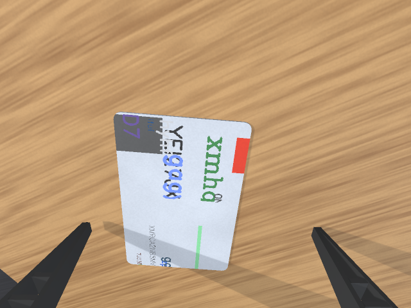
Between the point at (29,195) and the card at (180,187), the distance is 7.1 cm.
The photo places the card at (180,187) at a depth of 11.7 cm.
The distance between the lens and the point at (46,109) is 10.2 cm.
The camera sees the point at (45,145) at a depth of 10.9 cm.
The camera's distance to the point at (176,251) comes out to 13.6 cm.
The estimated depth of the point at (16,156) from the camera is 11.2 cm.
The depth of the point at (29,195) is 12.2 cm.
